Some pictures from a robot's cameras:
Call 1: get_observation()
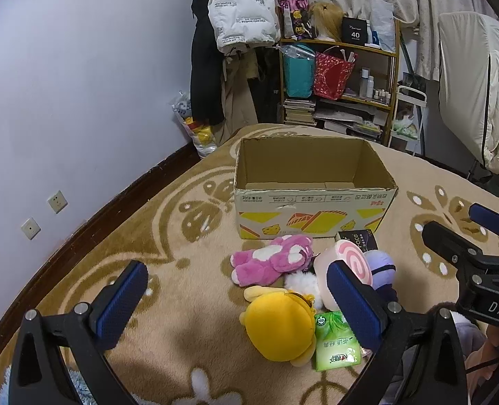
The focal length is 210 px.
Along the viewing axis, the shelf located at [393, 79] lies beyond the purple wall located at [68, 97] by 20.3cm.
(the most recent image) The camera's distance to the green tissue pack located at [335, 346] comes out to 18.3cm.
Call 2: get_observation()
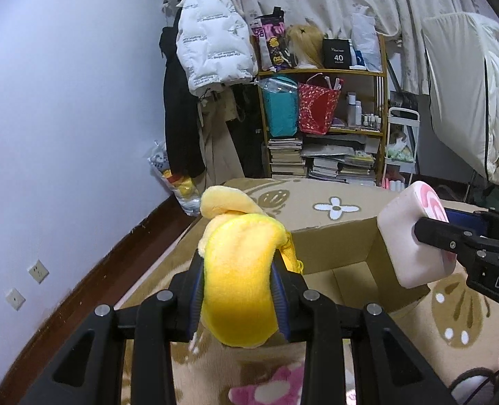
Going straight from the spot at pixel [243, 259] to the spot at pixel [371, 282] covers 31.2cm.
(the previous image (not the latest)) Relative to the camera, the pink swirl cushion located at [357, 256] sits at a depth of 22.8cm.
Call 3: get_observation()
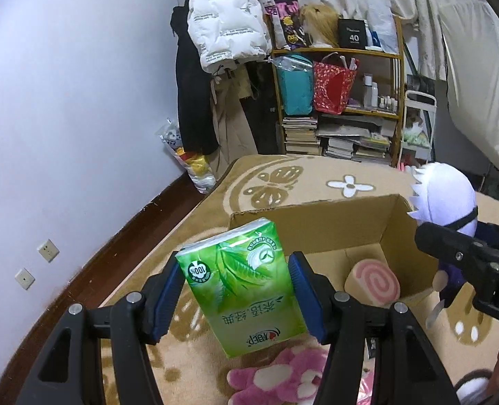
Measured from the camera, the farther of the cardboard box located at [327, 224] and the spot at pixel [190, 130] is the spot at pixel [190, 130].
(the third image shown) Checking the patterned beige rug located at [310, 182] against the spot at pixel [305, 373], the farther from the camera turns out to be the patterned beige rug located at [310, 182].
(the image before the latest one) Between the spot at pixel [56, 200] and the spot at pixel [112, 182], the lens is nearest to the spot at pixel [56, 200].
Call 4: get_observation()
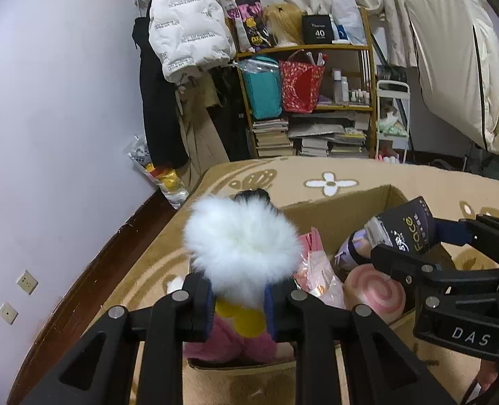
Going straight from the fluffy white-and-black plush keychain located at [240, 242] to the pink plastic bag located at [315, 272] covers 14.1cm.
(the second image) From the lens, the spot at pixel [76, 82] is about 60.3cm away.
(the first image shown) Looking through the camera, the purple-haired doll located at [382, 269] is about 23.6cm away.
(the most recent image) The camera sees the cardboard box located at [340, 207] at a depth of 22.5cm.
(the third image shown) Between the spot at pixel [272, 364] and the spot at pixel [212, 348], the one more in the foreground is the spot at pixel [272, 364].
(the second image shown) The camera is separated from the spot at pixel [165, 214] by 127.1cm.
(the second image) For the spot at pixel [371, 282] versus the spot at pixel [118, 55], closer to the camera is the spot at pixel [371, 282].
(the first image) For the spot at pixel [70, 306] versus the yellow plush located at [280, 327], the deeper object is the spot at pixel [70, 306].
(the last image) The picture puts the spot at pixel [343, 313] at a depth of 7.1cm.
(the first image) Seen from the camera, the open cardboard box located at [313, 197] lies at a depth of 26.8cm.
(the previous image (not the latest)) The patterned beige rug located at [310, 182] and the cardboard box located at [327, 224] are 22.1cm apart.
